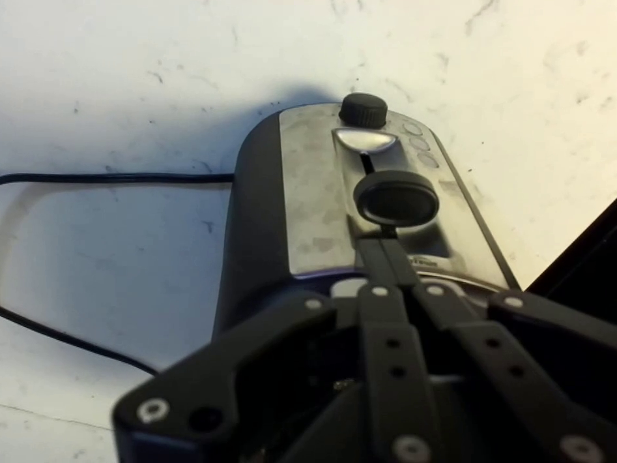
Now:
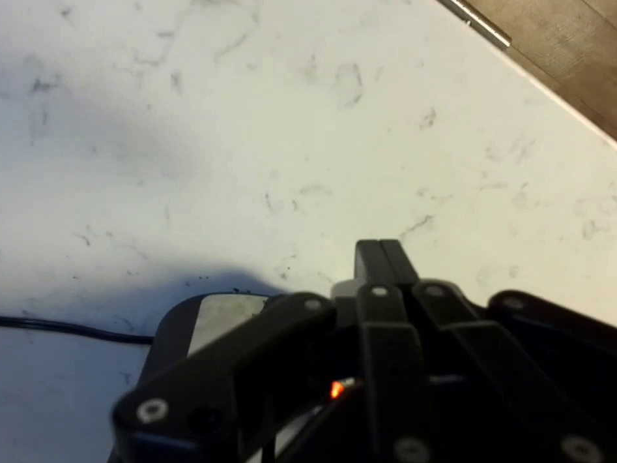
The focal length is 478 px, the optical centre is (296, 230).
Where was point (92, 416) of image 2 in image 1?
[180, 273]
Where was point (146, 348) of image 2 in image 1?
[228, 190]
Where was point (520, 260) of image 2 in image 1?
[588, 35]
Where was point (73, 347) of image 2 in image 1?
[157, 200]
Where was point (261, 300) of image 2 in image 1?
[336, 106]
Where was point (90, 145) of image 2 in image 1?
out of view
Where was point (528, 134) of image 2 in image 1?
out of view
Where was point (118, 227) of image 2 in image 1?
[189, 57]
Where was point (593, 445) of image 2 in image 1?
on the gripper
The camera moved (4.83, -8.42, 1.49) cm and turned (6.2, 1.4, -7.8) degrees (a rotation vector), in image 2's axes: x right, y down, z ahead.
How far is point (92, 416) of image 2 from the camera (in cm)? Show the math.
In image 1: (180, 273)
Lens distortion: small
With the camera's turn undone = (180, 273) rotated by (-6.2, -1.4, 7.8) degrees = (157, 309)
Disparity in y = 309 - 416 = -107 px
Pixels from centre = 309 - 230 = 79 px
Depth = (focal length × move down - pixels from centre × move ahead) / disparity = (478 × (-8.42) - 79 × 1.49) / (-107) = (-4024.76 - 117.71) / (-107) = -4142.47 / (-107) = 38.7 cm
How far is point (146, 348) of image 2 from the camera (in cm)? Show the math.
In image 1: (228, 190)
Lens distortion: small
With the camera's turn undone = (228, 190) rotated by (-6.2, -1.4, 7.8) degrees = (219, 232)
Disparity in y = 232 - 348 = -116 px
Pixels from centre = 232 - 230 = 2 px
Depth = (focal length × move down - pixels from centre × move ahead) / disparity = (478 × (-8.42) - 2 × 1.49) / (-116) = (-4024.76 - 2.98) / (-116) = -4027.74 / (-116) = 34.7 cm
